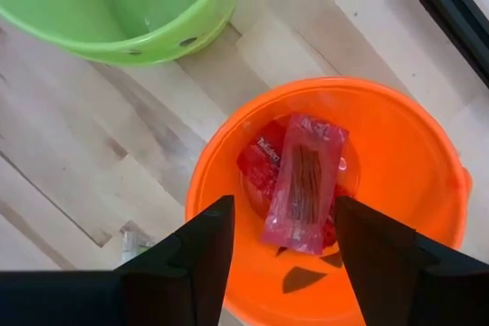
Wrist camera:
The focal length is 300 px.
Lateral offset direction of the green bucket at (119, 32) relative to the TCP: left or right?
Answer: left
how far ahead of the gripper tips is the green bucket along its axis
Report lengths in millimeters. No need to be exact. Say it as you would aloud.
Answer: one hundred sixty-four millimetres
